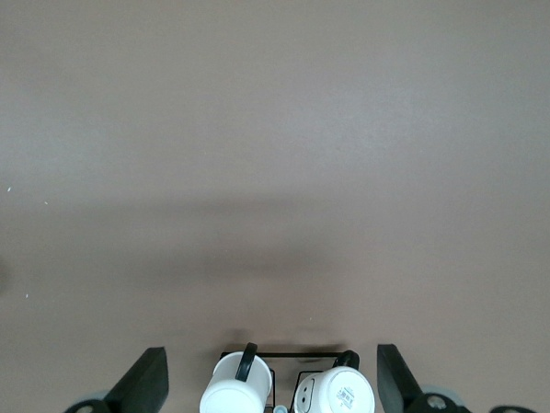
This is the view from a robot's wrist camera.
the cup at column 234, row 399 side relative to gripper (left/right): Left
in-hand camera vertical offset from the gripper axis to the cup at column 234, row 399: 207 mm down
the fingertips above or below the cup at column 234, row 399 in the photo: Above
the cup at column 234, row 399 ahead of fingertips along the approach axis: 279 mm
